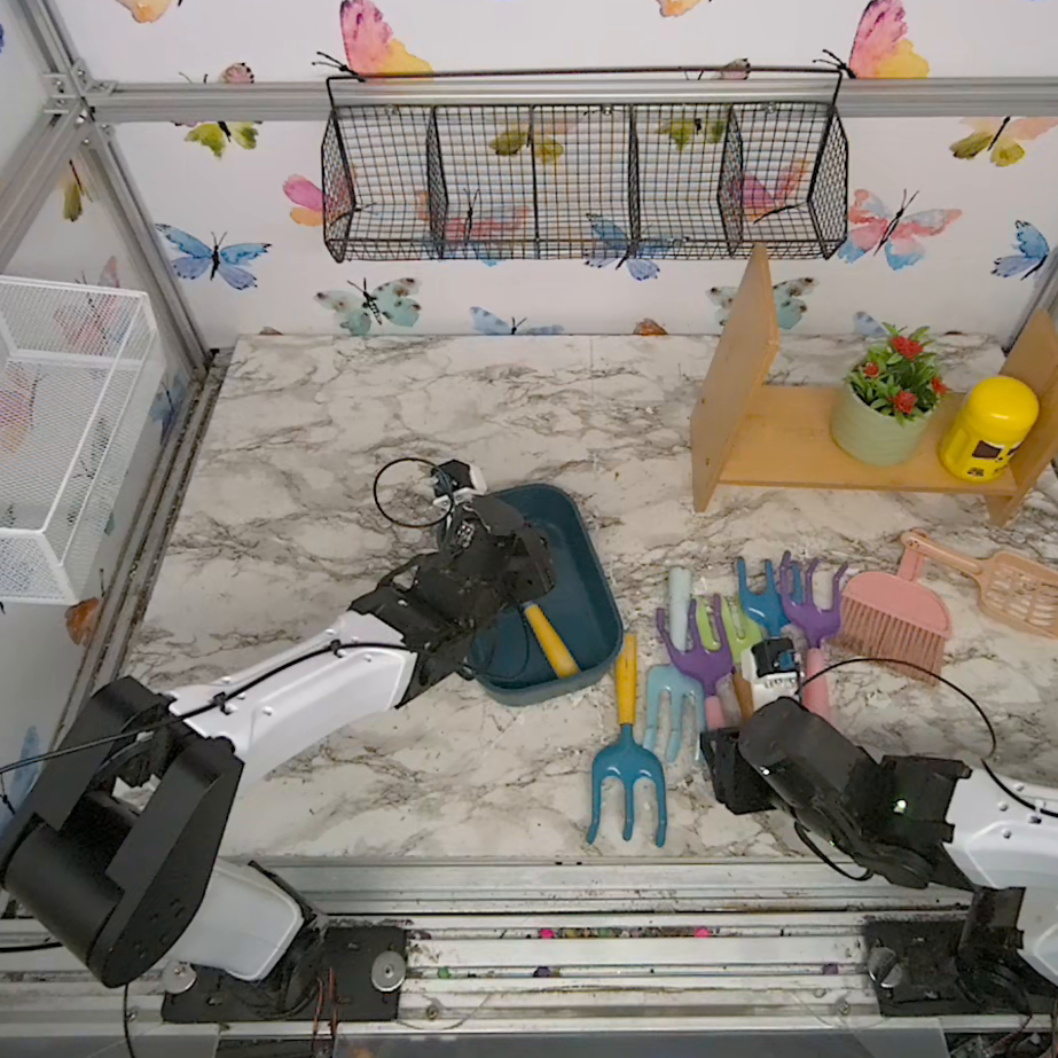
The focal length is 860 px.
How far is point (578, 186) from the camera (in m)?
1.017
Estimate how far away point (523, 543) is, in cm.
69.9
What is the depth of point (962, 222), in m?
1.114
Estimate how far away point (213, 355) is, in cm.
125.9
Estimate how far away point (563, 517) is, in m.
1.002
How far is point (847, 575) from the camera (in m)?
0.998
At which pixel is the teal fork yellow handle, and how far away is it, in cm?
(628, 765), 85.2 cm
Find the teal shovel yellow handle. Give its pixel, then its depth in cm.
(563, 664), 91.1 cm
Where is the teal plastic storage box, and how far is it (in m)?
(584, 606), 0.966 m
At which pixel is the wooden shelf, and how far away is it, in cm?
(749, 432), 104.7 cm
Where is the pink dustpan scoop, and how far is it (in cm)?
(1047, 602), 98.2 cm
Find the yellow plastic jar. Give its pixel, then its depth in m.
(1001, 413), 0.923 m
